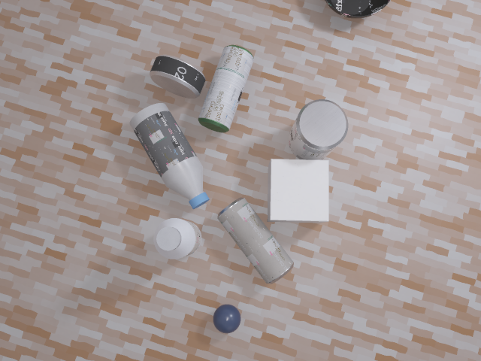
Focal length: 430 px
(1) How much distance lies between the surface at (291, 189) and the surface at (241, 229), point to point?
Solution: 9.6 cm
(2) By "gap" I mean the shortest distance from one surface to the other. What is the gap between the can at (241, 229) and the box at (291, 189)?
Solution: 0.8 cm
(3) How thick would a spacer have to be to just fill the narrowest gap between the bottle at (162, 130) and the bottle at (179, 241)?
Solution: 2.0 cm
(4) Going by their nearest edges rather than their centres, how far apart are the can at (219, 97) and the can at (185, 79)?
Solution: 1.0 cm
